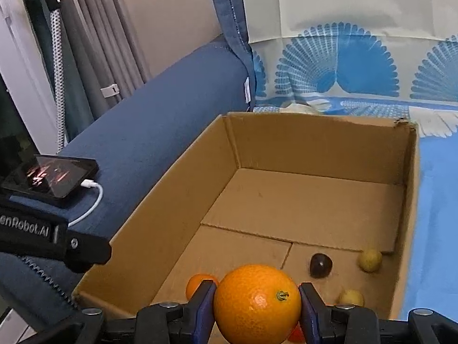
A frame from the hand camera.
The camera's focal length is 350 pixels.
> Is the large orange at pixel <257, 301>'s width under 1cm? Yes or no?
no
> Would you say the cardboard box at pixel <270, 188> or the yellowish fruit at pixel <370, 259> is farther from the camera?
the cardboard box
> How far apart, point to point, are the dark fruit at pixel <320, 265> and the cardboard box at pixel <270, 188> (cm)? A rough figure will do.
17cm
